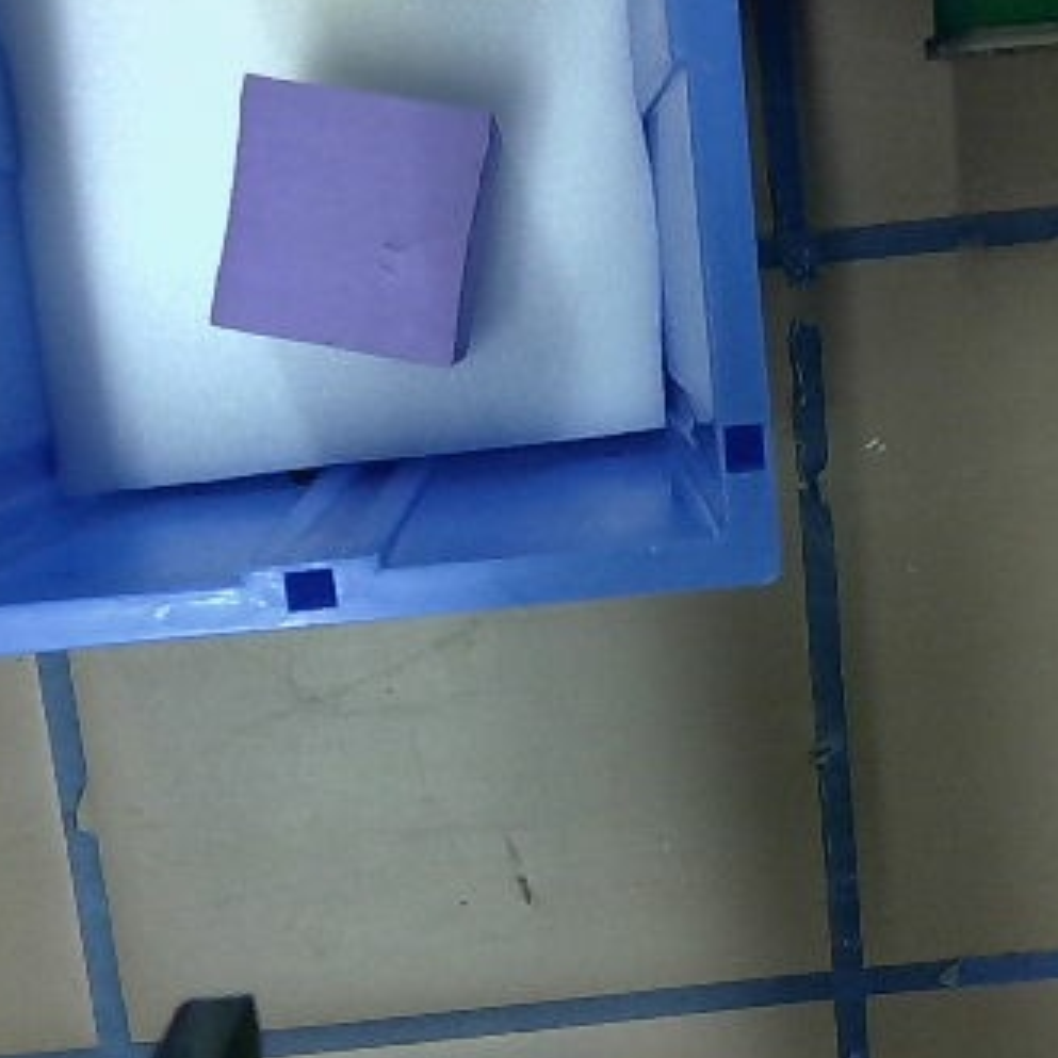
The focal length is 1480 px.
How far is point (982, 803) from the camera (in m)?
0.473
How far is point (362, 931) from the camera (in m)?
0.477
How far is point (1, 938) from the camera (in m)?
0.476
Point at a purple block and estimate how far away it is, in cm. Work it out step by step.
Pixel: (356, 222)
Opposite edges: (332, 347), (374, 94)
Span in pixels = √((374 - 332)² + (347 - 94)²) = 256 px
Actual span ≈ 5.9 cm
Distance = focal length × actual span / span in pixels = 1480 × 5.9 / 256 = 34.1 cm
